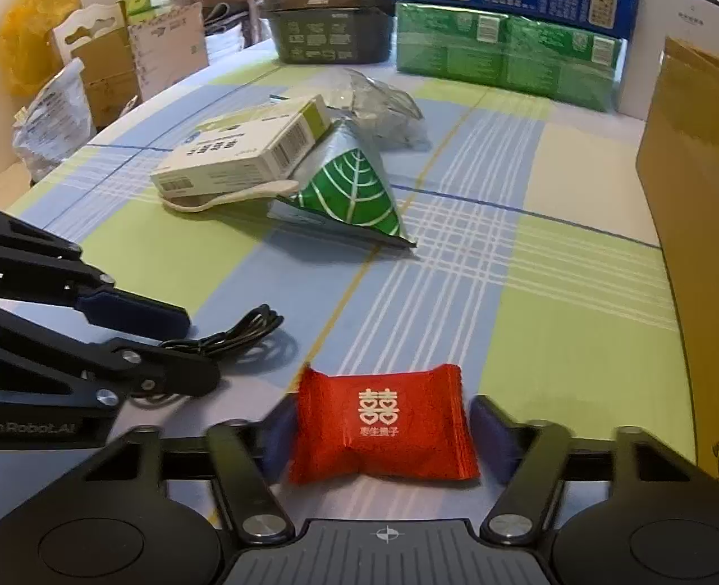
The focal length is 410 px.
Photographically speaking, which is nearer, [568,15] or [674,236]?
[674,236]

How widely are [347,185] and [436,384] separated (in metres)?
0.135

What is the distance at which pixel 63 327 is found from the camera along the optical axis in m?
0.203

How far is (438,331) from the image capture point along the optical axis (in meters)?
0.190

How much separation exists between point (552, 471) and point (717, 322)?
14.0 centimetres

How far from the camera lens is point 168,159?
27.1 centimetres

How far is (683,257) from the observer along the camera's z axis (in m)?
0.184

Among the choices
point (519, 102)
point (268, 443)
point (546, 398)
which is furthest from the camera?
point (519, 102)

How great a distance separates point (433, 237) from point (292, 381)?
117 millimetres

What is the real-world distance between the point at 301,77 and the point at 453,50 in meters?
0.186

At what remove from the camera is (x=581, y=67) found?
35.5 centimetres

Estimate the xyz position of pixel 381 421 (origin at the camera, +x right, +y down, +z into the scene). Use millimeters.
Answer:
(7, 39, 125)

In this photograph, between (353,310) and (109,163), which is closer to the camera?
(353,310)

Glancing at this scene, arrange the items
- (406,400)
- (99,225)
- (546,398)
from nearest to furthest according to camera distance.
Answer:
1. (406,400)
2. (546,398)
3. (99,225)

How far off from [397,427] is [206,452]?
0.201 feet

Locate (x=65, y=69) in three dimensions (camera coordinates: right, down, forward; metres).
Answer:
(-0.765, -0.574, 0.773)

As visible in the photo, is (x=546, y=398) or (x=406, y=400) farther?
(x=546, y=398)

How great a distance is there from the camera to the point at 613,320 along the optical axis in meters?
0.187

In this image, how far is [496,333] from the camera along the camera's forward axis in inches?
7.34

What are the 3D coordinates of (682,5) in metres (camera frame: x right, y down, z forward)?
(0.329, -0.306, 0.262)

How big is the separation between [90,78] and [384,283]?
1.227 meters

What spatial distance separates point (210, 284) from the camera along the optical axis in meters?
0.220

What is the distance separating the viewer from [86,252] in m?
0.252
